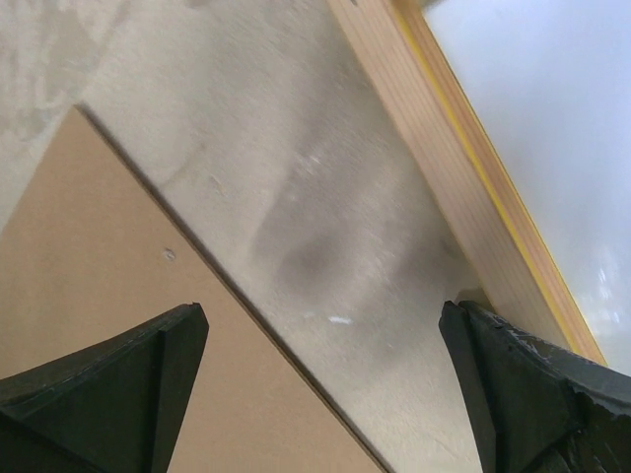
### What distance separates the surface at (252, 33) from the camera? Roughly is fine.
15 cm

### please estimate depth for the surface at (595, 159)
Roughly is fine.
12 cm

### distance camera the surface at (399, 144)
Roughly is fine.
14 cm

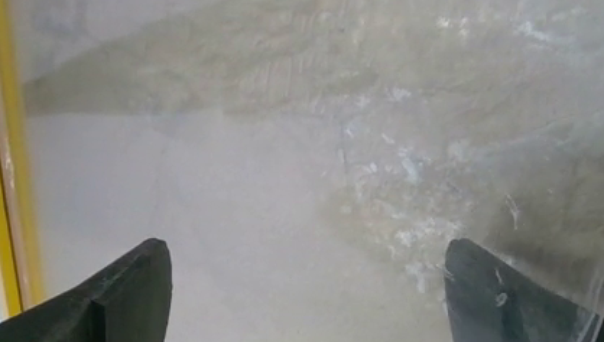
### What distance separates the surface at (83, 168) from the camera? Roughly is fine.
29 cm

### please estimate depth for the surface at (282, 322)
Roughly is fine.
22 cm

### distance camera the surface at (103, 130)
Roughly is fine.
27 cm

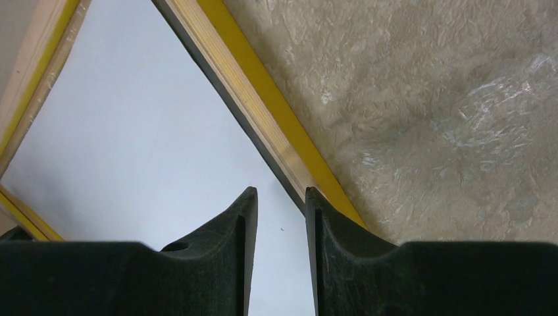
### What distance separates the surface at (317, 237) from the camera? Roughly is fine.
9 cm

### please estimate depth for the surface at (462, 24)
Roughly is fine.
11 cm

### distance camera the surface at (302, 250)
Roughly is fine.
22 cm

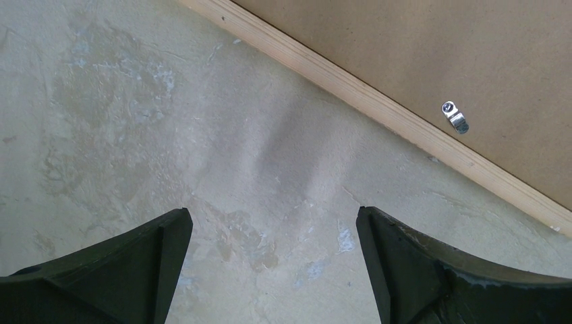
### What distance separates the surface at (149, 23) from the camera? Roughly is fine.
18 cm

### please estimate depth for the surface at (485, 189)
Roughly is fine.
20 cm

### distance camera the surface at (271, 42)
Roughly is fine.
18 cm

